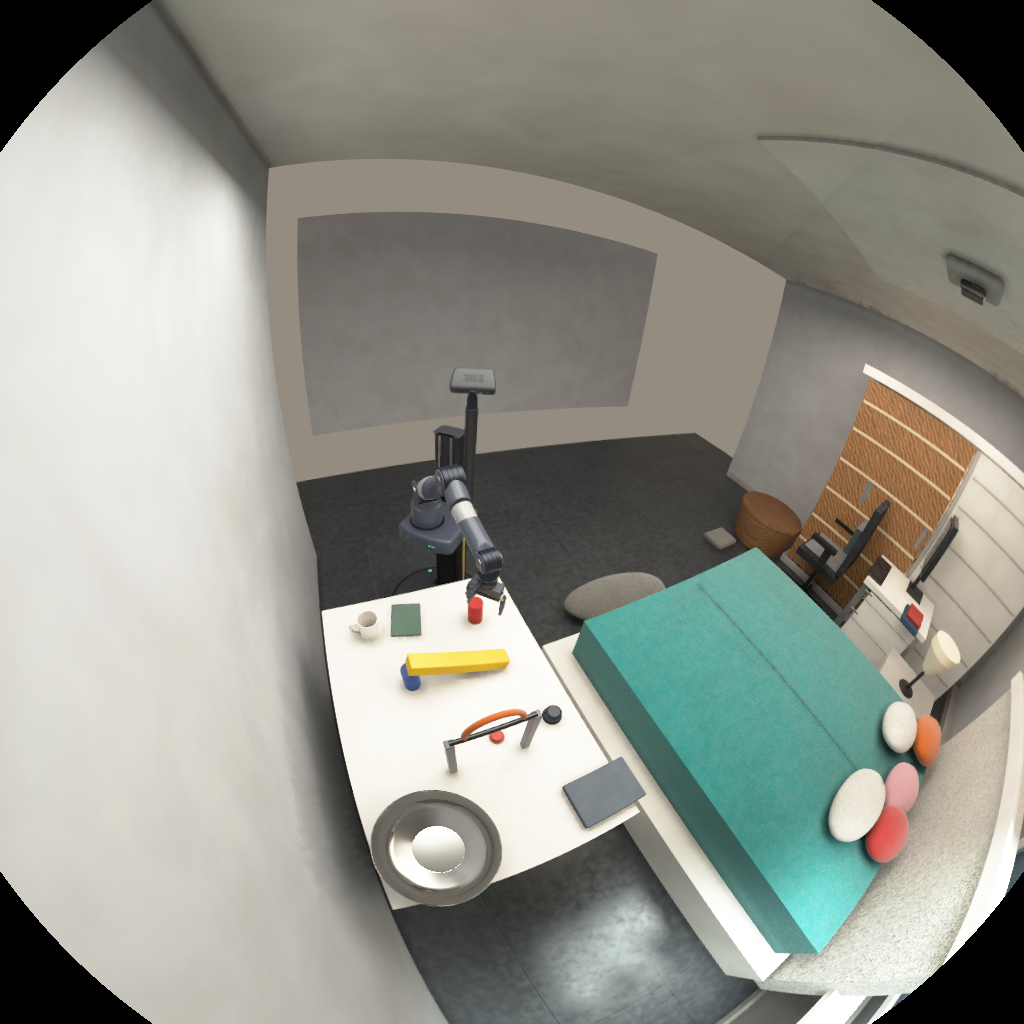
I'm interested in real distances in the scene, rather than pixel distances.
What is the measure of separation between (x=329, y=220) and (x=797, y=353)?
5.355 metres

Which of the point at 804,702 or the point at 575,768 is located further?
the point at 804,702

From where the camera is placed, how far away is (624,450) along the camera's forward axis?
4.669 meters

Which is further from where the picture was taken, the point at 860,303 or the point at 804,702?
the point at 860,303

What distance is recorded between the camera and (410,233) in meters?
3.340

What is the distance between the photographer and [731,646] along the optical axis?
62.01 inches

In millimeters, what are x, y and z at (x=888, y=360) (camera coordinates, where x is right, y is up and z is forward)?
(3671, 1477, 2134)

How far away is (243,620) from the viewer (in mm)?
880

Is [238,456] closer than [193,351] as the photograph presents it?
No

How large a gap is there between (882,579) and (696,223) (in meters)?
3.028

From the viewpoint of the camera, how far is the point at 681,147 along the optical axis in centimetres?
87.2

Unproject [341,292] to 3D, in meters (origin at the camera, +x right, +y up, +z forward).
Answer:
(-1.917, 2.468, 3.442)

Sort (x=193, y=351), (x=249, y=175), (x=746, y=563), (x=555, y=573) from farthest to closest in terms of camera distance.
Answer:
1. (x=555, y=573)
2. (x=746, y=563)
3. (x=249, y=175)
4. (x=193, y=351)

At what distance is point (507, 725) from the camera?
2.766 feet

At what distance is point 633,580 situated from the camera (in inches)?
100.86

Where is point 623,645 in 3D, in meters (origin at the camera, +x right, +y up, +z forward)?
(0.502, -0.601, 1.575)

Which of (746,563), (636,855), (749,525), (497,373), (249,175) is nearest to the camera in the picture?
(249,175)

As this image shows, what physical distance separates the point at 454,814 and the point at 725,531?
11.356ft

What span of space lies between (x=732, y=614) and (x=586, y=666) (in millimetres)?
852

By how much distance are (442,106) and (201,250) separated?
97.0 centimetres

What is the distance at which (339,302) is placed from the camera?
137.86 inches

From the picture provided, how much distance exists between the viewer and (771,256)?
217.9 centimetres

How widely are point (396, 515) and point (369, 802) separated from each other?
2.554 metres
